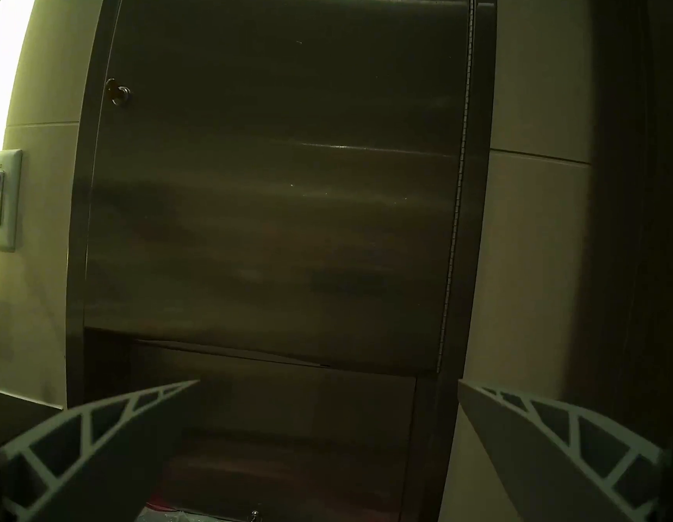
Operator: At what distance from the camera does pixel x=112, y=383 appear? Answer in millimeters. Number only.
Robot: 406
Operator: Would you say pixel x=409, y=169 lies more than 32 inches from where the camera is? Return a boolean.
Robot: false
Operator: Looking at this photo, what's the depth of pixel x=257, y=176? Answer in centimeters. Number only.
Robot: 38.2
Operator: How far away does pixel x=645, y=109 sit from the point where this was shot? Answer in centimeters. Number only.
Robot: 37.7
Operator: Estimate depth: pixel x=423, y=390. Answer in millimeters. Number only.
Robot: 410
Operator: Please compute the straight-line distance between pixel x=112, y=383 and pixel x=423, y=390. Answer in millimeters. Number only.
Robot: 358
